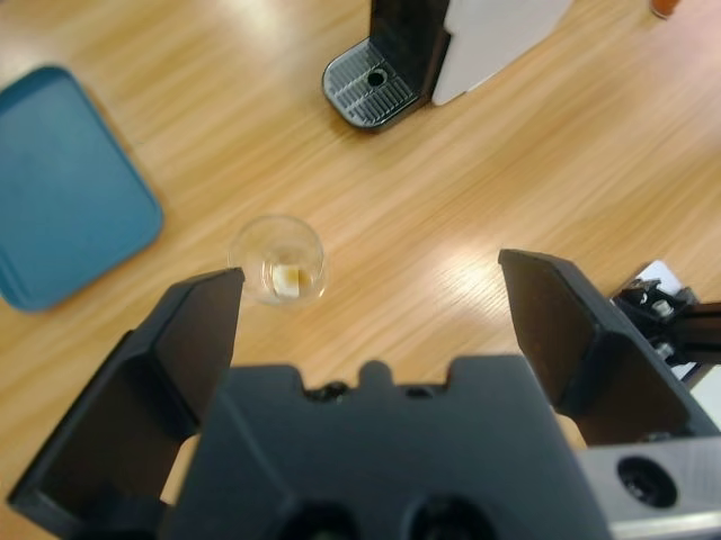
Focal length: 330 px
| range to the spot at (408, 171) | 356 millimetres |
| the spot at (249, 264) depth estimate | 334 millimetres |
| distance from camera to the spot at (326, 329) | 333 millimetres |
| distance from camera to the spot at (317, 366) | 328 millimetres |
